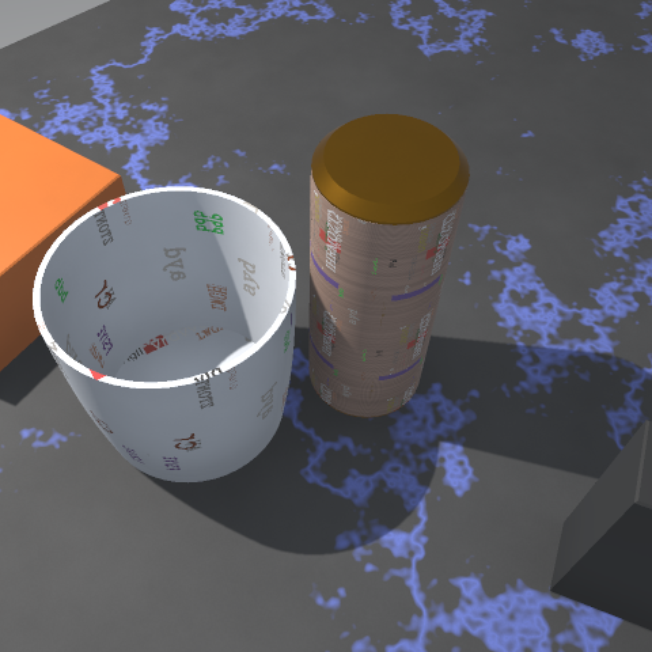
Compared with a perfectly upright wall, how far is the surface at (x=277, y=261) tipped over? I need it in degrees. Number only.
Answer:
1
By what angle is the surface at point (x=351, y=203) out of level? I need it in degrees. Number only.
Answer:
44
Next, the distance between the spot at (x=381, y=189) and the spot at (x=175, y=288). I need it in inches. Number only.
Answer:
6
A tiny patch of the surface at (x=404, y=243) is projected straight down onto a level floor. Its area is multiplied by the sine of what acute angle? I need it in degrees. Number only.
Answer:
0
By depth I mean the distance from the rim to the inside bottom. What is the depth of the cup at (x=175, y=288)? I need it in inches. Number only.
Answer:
3
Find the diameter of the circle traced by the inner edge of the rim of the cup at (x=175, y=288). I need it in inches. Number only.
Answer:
4
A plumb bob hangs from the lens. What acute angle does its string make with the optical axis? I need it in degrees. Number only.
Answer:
36
